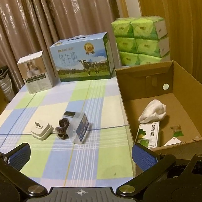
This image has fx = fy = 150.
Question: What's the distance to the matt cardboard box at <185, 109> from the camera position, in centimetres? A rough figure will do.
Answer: 45 cm.

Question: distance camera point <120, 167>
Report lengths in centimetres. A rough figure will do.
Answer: 34 cm.

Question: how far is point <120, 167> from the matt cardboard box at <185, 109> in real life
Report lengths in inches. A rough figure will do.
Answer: 11 in.

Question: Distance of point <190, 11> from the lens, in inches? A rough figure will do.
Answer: 25 in.

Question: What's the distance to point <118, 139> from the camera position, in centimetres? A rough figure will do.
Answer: 42 cm.

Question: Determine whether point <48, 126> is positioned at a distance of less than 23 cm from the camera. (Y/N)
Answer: N.

